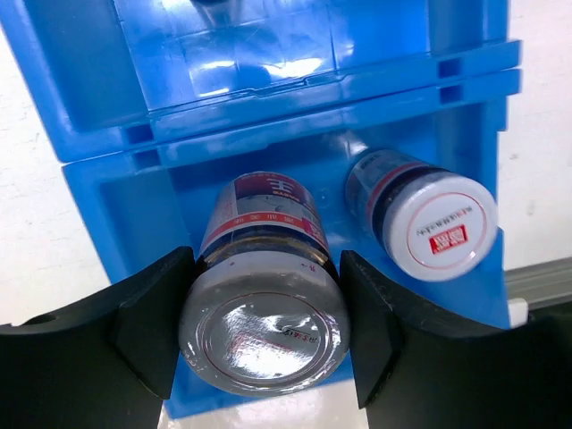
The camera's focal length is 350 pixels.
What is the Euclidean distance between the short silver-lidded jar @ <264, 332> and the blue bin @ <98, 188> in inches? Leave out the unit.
4.0
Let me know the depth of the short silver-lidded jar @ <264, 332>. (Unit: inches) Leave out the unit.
4.2
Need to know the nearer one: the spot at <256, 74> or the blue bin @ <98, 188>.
blue bin @ <98, 188>
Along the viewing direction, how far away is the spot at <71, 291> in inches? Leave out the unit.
11.4
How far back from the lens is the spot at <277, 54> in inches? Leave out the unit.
9.4
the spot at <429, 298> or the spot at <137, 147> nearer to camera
spot at <137, 147>
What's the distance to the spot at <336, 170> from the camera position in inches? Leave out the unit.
10.7
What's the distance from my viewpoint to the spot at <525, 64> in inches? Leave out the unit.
10.2
